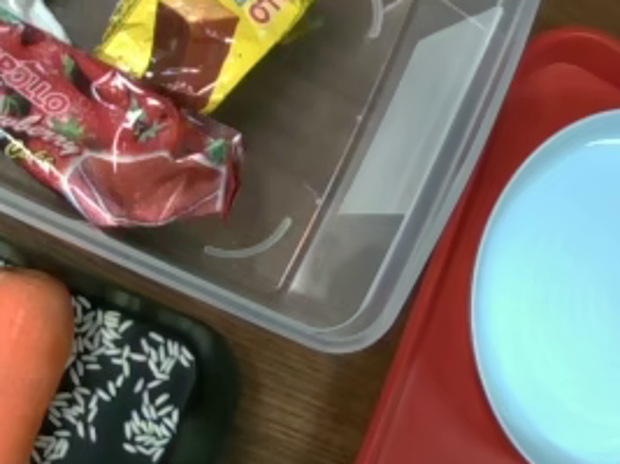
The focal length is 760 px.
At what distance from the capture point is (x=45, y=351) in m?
0.256

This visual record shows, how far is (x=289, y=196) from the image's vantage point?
1.048 ft

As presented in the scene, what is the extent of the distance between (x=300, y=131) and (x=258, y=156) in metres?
0.021

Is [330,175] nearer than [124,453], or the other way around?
[124,453]

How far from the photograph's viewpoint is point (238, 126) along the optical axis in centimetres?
31.5

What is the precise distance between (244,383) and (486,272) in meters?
0.120

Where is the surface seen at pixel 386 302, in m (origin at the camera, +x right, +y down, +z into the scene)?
(0.023, 0.021, 0.224)

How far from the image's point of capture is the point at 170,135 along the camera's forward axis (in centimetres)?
26.6

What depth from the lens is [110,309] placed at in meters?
0.295

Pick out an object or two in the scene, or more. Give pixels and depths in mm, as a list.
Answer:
- red wrapper [87, 124]: 268 mm

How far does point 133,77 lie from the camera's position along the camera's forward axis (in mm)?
278

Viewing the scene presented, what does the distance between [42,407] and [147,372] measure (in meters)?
0.046

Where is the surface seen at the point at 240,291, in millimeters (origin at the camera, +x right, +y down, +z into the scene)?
(-28, 24, 310)

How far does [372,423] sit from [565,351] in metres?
0.102

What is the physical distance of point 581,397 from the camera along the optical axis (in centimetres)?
35.2

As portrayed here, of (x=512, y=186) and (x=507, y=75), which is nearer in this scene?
(x=507, y=75)

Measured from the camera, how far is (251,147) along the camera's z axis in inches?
12.44

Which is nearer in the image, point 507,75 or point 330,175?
point 507,75
